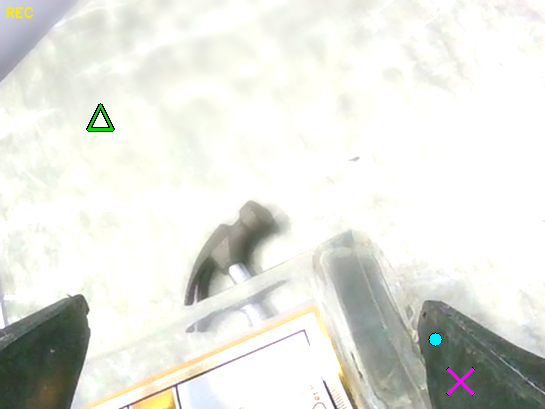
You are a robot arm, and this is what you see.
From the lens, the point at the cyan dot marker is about 12.7 cm away.
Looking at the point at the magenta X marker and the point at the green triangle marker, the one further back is the point at the green triangle marker.
